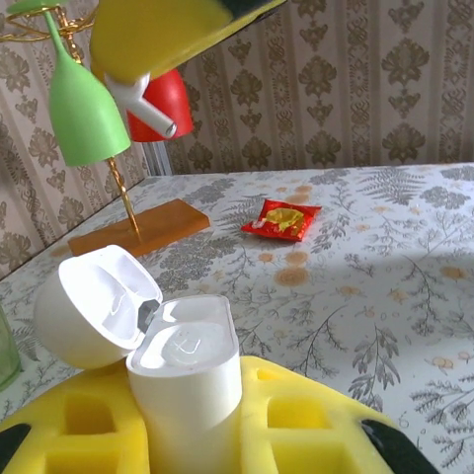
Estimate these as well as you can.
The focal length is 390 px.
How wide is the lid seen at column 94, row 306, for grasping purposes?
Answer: 21 millimetres.
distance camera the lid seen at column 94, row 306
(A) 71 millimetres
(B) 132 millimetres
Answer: (A)
